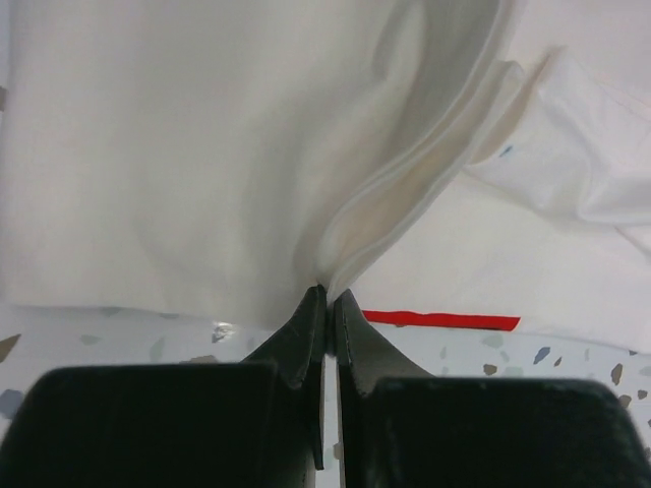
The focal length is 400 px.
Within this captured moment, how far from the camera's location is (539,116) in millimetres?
199

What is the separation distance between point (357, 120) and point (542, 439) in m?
0.162

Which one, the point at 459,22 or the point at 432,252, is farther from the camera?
the point at 432,252

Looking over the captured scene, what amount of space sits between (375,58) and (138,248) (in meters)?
0.134

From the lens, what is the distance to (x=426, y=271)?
229 millimetres

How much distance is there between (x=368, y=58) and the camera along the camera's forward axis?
175 millimetres

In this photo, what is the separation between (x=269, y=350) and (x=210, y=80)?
0.127 m

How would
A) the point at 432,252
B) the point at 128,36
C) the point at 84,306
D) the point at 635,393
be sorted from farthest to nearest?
the point at 635,393 > the point at 432,252 > the point at 84,306 > the point at 128,36

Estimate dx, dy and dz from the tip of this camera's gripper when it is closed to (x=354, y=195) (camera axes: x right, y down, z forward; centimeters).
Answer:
(1.0, -4.2, 2.5)

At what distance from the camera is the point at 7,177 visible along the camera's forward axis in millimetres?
156

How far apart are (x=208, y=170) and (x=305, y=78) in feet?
0.192

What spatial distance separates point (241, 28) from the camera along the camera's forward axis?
0.164 metres

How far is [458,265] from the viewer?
235 mm

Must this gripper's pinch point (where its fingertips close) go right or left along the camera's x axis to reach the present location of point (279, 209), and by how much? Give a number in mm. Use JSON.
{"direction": "left", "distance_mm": 23}

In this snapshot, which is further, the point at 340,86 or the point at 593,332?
the point at 593,332

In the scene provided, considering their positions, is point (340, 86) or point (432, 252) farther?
point (432, 252)

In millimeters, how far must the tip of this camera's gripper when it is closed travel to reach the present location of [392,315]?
94

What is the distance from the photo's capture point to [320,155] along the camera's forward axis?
0.579 feet

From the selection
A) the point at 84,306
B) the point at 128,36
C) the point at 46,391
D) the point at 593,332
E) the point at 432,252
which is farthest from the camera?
the point at 593,332

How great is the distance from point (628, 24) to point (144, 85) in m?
0.268

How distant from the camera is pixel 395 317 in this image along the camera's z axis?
9.24 inches

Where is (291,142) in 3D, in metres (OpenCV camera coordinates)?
(-0.019, -0.048, 0.177)

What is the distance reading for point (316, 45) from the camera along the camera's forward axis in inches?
6.79

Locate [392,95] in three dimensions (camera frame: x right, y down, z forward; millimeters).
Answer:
(26, -68, 174)

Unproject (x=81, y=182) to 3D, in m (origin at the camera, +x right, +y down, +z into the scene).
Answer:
(-0.105, -0.028, 0.165)

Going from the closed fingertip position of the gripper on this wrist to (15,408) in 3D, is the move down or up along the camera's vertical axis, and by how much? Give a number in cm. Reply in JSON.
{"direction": "down", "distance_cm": 6.0}

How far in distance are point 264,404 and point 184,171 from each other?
0.517ft
